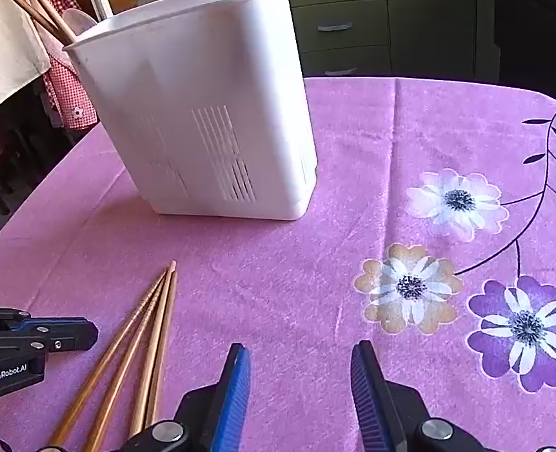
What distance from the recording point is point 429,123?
1.106ft

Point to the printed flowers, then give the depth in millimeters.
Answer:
[525,326], 182 millimeters

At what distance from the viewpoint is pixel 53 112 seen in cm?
118.0

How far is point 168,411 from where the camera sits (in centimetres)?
19.5

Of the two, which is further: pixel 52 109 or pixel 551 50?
pixel 52 109

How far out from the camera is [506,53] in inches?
46.17

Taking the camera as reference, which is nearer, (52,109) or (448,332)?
(448,332)

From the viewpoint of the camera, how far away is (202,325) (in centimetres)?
23.1

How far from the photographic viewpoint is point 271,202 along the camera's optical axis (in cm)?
26.9

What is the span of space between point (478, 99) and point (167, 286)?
1.122 ft

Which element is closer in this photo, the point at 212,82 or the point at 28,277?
the point at 212,82

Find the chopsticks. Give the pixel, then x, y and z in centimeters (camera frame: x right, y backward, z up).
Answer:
(153, 354), at (-7.5, -21.9, -7.5)

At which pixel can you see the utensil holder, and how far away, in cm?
(202,107), 22.3 cm

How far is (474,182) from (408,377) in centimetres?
16.3

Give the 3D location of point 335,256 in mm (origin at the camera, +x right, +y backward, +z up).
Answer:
(36, -248, -19)

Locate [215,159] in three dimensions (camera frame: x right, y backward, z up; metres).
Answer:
(-0.041, -0.253, 0.043)

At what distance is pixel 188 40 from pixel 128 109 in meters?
0.074

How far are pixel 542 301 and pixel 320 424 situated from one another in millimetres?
145

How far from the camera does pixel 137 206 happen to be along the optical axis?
33.8 centimetres

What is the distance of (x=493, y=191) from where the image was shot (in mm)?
260
